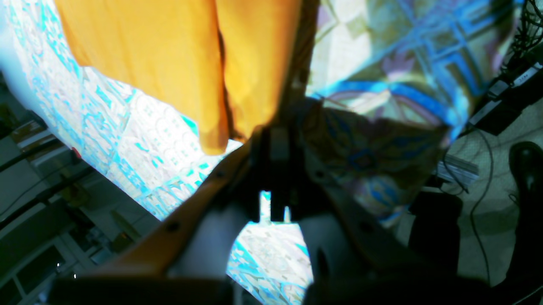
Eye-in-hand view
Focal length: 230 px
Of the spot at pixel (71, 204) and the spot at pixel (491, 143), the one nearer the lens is the spot at pixel (491, 143).
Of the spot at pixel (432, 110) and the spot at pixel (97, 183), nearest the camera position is the spot at pixel (432, 110).
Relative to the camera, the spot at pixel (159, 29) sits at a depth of 142 mm.
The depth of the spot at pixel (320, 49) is 101 mm.
